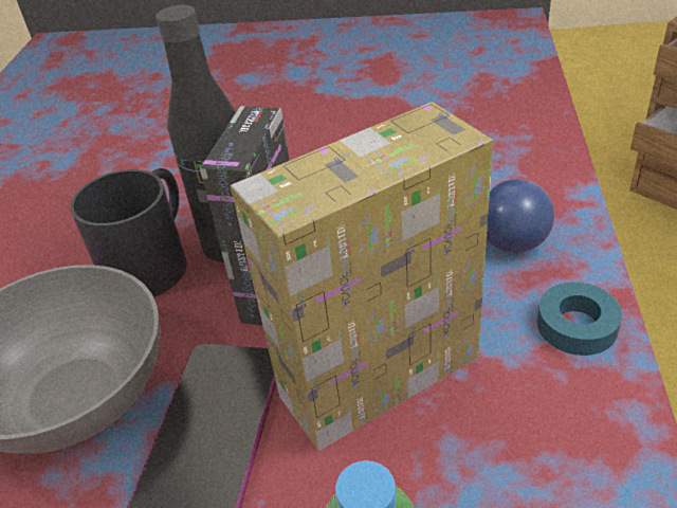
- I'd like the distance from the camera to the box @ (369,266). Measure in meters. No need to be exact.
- 0.42 m
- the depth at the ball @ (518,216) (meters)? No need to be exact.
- 0.60 m
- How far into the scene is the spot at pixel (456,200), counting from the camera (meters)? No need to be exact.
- 0.43 m
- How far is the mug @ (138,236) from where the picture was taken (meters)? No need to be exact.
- 0.60 m
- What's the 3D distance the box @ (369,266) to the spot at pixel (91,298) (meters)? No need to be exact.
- 0.29 m
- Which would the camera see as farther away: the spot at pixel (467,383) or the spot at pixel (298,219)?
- the spot at pixel (467,383)
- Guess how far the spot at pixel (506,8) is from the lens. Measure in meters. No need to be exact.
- 1.04 m
